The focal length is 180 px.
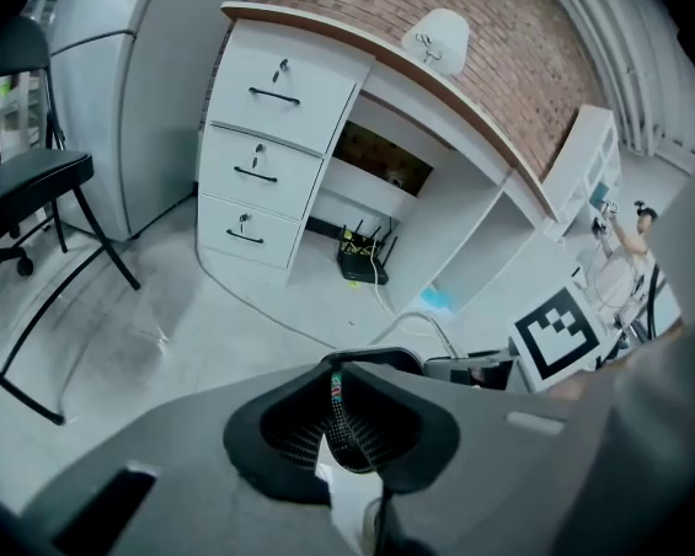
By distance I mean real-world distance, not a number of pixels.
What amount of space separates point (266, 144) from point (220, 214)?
0.799 ft

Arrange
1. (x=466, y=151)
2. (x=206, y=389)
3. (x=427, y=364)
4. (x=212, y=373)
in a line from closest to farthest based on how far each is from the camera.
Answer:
(x=427, y=364)
(x=206, y=389)
(x=212, y=373)
(x=466, y=151)

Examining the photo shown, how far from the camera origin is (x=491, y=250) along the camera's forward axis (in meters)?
0.756

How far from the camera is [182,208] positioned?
0.707m

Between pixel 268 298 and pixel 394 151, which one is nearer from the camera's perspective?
pixel 268 298

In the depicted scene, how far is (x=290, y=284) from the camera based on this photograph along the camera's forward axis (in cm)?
70.2

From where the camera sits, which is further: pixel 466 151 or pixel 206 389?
pixel 466 151

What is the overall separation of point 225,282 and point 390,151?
98.8cm

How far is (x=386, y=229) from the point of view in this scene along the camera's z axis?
108.9 centimetres

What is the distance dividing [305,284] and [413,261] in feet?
1.609

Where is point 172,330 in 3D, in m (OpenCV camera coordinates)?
(-0.472, 0.147, 0.378)

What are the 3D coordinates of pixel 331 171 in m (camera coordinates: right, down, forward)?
(-0.070, -0.494, 0.784)

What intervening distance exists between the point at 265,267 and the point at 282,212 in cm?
21.7

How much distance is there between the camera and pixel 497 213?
734 mm

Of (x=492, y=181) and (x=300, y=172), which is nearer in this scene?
(x=300, y=172)

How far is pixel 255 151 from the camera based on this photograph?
0.361 metres

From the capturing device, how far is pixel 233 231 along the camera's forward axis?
0.496 meters

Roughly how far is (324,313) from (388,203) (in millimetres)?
642

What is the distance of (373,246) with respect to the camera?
1103 millimetres

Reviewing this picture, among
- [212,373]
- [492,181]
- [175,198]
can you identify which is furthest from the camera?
[175,198]

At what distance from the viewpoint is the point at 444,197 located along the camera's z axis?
717 millimetres

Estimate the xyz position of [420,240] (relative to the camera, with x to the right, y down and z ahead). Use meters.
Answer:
(0.335, -0.171, 0.819)

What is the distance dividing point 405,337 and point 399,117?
0.958m
